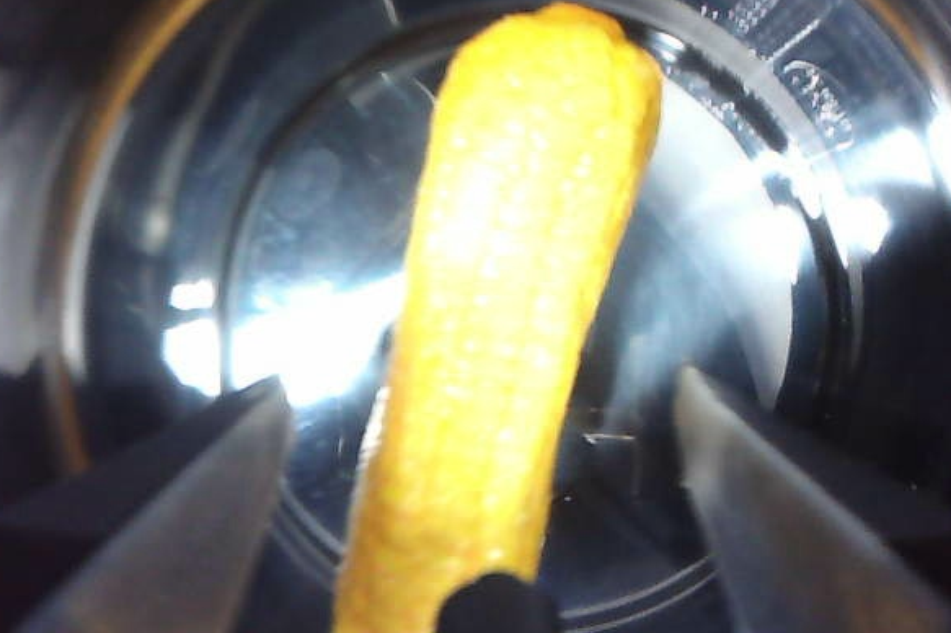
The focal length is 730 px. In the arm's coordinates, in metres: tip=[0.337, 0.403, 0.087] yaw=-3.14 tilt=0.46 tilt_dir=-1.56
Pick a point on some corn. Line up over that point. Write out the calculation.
Corn: at (514, 294)
Going straight down, the gripper lands at: (485, 382)
Error right in the image ≈ 0.004 m
Error up in the image ≈ 0.016 m
Image right, in the arm's axes = (cos(yaw), sin(yaw)) = (cos(-3.14), sin(-3.14)) = (-1.000, -0.002)
Image up, in the arm's axes = (-sin(yaw), cos(yaw)) = (0.002, -1.000)
Move = error right · image right + error up · image up = 0.004 · (-1.000, -0.002) + 0.016 · (0.002, -1.000) = (-0.004, -0.016) m
Target = tip + move = (0.337, 0.403) + (-0.004, -0.016) = (0.333, 0.387) m
Length of the move = √((-0.004)² + (-0.016)²) = 0.016 m
Lined up already (within 0.02 m)? 0.016 < 0.02, so yes
